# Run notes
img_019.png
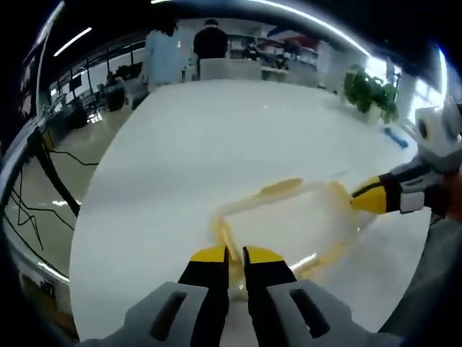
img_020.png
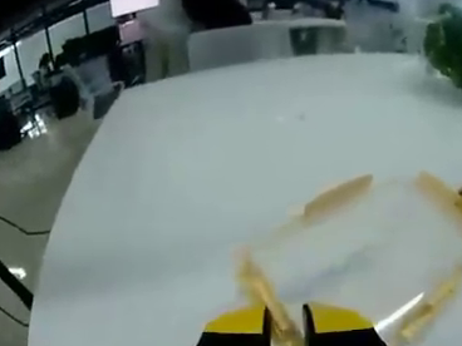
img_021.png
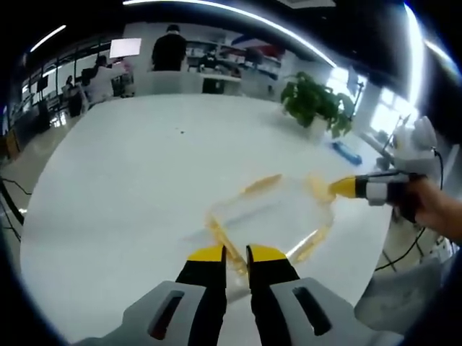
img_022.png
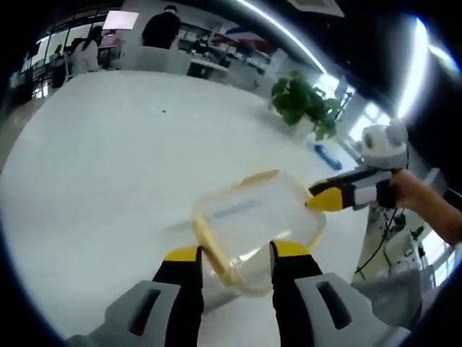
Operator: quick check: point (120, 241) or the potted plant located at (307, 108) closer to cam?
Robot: point (120, 241)
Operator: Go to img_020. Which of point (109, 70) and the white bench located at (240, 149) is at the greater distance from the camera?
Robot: point (109, 70)
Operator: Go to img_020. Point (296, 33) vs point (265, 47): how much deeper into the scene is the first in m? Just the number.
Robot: 2.211
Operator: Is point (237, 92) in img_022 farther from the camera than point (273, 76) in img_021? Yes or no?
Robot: no
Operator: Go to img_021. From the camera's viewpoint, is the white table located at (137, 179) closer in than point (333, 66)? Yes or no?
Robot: yes
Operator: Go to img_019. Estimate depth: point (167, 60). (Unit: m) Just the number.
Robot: 1.387
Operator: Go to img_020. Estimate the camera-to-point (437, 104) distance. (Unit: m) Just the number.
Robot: 0.537
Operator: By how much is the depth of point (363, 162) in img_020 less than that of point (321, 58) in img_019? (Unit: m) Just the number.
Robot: 3.011
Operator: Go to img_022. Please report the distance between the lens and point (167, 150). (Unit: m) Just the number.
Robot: 0.261
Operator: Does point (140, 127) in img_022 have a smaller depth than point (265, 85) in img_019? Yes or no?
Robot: yes
